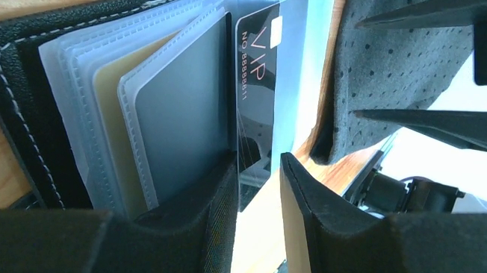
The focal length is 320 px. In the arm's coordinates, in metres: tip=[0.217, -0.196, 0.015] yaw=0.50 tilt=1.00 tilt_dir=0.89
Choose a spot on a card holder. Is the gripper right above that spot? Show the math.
Card holder: pixel (2, 42)
Spot straight below the gripper: (256, 155)
Gap right in the picture ≈ -0.076 m
Gap up in the picture ≈ 0.073 m
Picture right, in the arm's axes = (cos(yaw), sin(yaw)) = (cos(0.50), sin(0.50)) = (0.878, 0.479)
Picture up, in the arm's axes = (-sin(yaw), cos(yaw)) = (-0.479, 0.878)
Move = gap right * picture right + gap up * picture up = -0.076 * (0.878, 0.479) + 0.073 * (-0.479, 0.878) = (-0.102, 0.028) m
New position = tip + move = (0.217, -0.196) + (-0.102, 0.028) = (0.115, -0.168) m
Length of the move = sqrt((-0.102)^2 + 0.028^2) = 0.106 m
Lined up (within 0.02 m)? 0.106 >= 0.02, so no
